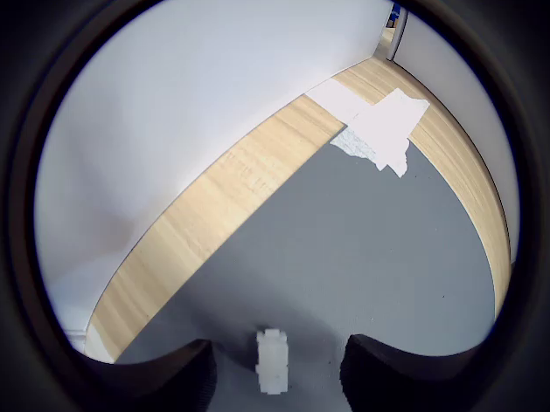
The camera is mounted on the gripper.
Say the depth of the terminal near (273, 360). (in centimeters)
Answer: 7.4 centimeters
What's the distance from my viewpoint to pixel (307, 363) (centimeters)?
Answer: 8.6 centimeters
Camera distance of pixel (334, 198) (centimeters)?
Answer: 11.3 centimeters
